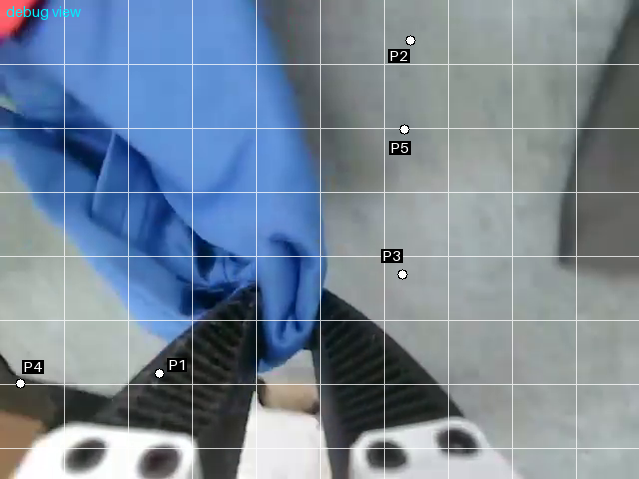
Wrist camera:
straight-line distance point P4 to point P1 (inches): 9.8
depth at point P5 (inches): 7.6
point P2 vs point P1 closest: point P1
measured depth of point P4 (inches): 11.0
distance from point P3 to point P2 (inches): 4.3
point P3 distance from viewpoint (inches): 9.0
